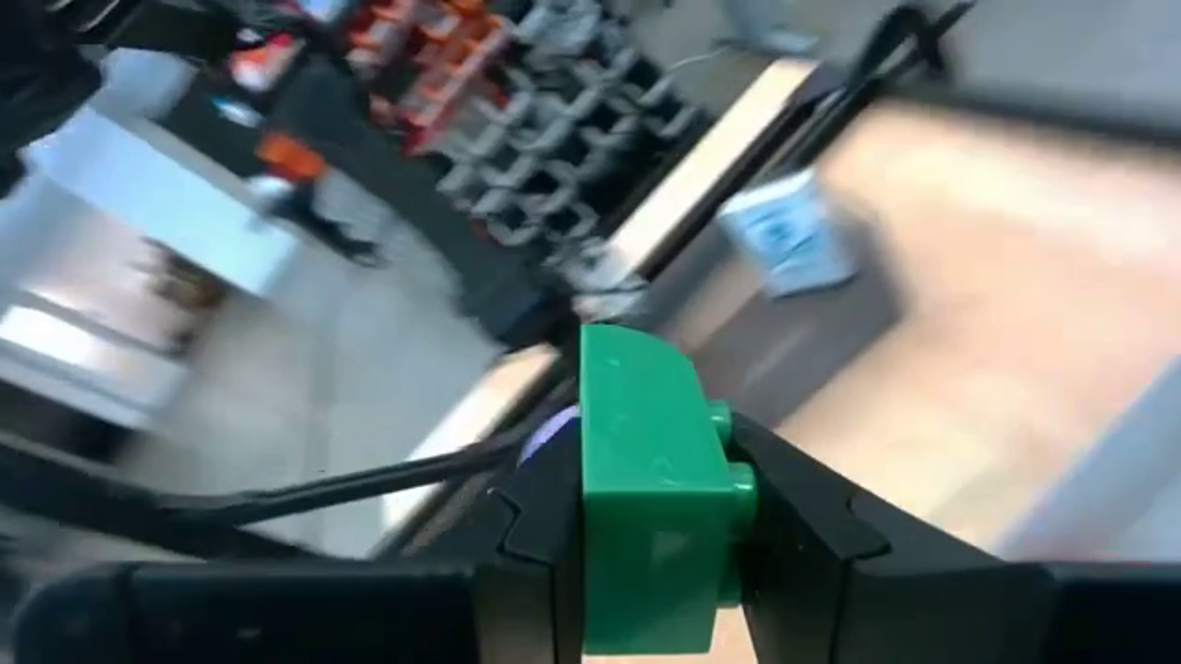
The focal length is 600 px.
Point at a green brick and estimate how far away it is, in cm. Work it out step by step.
Position in the image: (650, 484)
Opposite edges: (582, 489), (753, 489)
Size in pixels = 753 - 582 = 171 px
True size ≈ 2.3 cm
Distance = focal length · true size / size in pixels = 600 · 2.3 / 171 = 8.1 cm
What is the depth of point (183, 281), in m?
4.849
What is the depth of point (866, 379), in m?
0.416
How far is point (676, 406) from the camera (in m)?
0.093
